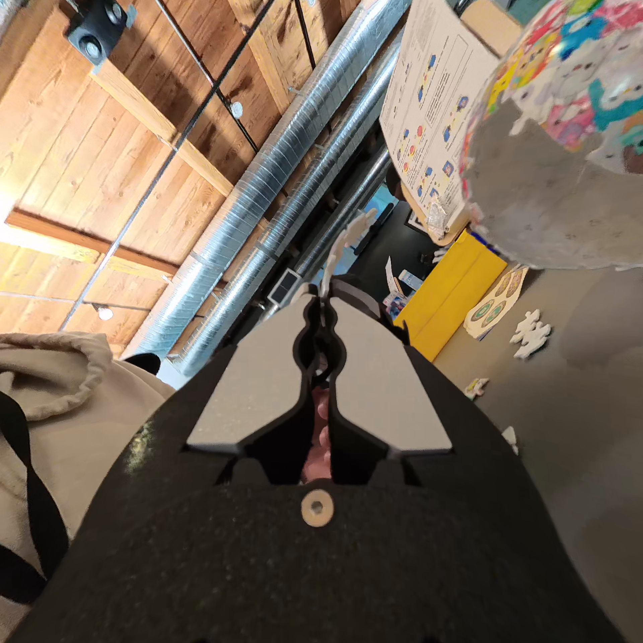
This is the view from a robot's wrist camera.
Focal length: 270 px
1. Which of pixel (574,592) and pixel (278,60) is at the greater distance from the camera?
Pixel (278,60).
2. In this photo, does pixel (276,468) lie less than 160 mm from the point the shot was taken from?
Yes.
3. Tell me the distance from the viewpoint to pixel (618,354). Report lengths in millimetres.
~135 mm.
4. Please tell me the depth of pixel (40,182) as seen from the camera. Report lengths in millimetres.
~2016 mm.
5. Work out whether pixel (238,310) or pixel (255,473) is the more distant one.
Pixel (238,310).
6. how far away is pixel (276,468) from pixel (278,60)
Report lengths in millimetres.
~3655 mm.
